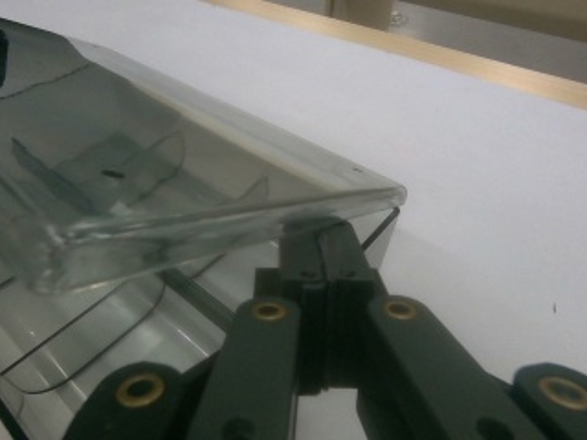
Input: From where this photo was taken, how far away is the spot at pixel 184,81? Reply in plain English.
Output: 0.296 m, roughly.
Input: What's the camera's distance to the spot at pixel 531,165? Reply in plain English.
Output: About 0.238 m from the camera.
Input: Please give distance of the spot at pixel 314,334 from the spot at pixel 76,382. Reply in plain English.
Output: My estimate is 0.107 m.
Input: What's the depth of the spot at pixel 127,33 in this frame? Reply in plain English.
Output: The depth is 0.356 m.
